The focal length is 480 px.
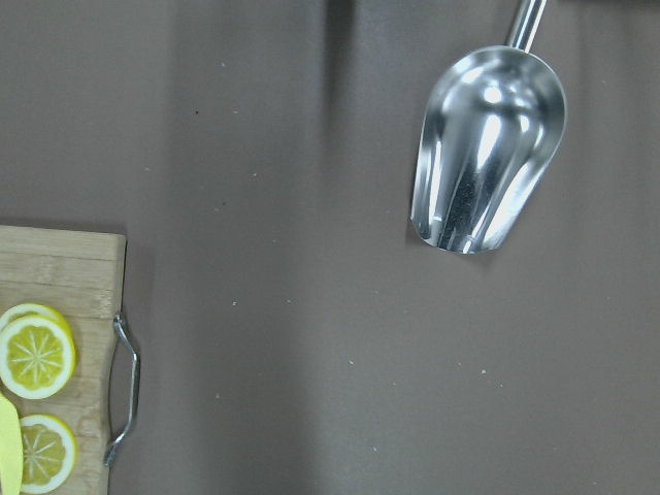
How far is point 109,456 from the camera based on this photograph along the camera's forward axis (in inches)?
14.33

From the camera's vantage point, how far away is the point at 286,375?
373 millimetres

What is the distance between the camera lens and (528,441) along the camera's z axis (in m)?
0.367

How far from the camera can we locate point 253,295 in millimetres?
376

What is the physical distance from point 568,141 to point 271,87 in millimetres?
237

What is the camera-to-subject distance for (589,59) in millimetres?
373

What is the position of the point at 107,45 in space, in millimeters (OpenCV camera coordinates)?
(-180, -161, 383)

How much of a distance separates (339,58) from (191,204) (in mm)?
165

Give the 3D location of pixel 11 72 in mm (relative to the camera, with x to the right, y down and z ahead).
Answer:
(-259, -141, 385)

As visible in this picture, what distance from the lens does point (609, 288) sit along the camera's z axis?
368mm

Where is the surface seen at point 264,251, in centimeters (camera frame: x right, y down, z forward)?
(-5.3, 0.4, 37.6)

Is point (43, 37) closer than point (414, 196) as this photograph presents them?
No

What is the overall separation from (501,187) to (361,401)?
7.67 inches

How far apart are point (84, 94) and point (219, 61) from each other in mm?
112

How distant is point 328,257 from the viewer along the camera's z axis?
14.76 inches

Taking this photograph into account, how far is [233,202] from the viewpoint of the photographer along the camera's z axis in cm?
37.8

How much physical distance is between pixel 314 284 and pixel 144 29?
0.246m

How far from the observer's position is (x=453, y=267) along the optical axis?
14.65 inches

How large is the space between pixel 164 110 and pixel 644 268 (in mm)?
396
